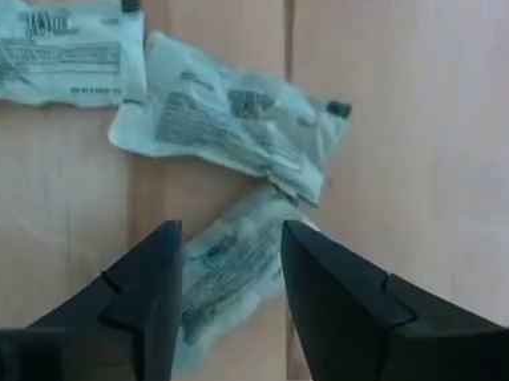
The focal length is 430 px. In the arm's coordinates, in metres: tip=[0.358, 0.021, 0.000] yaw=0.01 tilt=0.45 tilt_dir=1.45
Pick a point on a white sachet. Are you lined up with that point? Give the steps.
White sachet: pixel (19, 52)
Going straight down, the gripper lands at: (238, 242)
Error right in the picture ~ -0.056 m
Error up in the picture ~ 0.048 m
Picture right, in the arm's axes = (cos(yaw), sin(yaw)) = (cos(0.01), sin(0.01)) = (1.000, 0.010)
Picture up, in the arm's axes = (-sin(yaw), cos(yaw)) = (-0.010, 1.000)
Move = error right * picture right + error up * picture up = -0.056 * (1.000, 0.010) + 0.048 * (-0.010, 1.000) = (-0.056, 0.047) m
New position = tip + move = (0.358, 0.021) + (-0.056, 0.047) = (0.302, 0.068) m
Distance to move = sqrt((-0.056)**2 + 0.047**2) = 0.073 m
Lined up (within 0.02 m)? 0.073 >= 0.02, so no
